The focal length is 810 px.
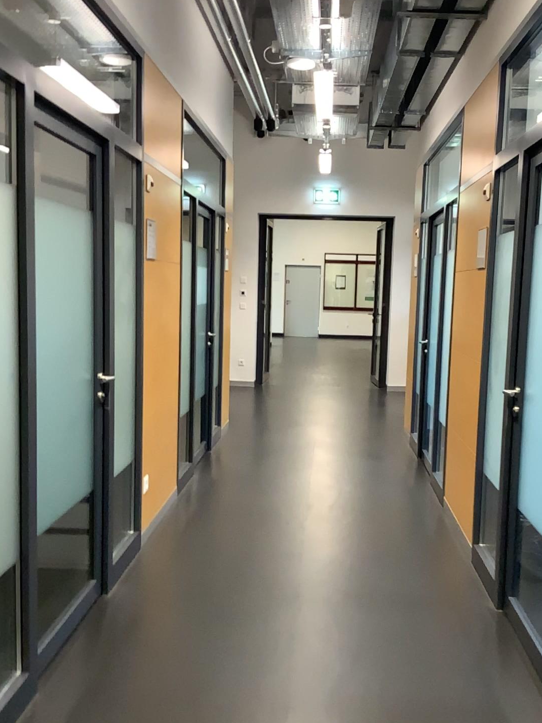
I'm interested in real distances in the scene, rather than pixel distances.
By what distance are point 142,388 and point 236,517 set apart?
3.56 ft

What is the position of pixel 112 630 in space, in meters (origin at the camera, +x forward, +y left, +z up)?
(3.39, 0.66, -1.13)

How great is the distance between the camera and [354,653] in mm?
3172

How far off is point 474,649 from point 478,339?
5.52 ft

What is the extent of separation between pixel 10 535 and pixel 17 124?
4.17ft

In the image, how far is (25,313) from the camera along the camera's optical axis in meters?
2.55

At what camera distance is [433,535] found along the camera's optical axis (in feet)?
15.3

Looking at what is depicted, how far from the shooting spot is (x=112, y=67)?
3732 mm

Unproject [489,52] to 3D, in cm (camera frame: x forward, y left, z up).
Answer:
(406, -111, 157)

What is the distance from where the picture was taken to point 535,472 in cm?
316

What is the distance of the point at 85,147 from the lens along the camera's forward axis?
131 inches

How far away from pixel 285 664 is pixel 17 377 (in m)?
1.50

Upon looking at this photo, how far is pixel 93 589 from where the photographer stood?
11.8 ft

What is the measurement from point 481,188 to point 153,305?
6.14ft

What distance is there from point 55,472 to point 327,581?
1.51 m

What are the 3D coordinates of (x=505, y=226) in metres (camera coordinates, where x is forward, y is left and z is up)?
(3.78, -1.11, 0.64)

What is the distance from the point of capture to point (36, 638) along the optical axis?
9.46 feet

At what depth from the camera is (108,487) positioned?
12.2 feet
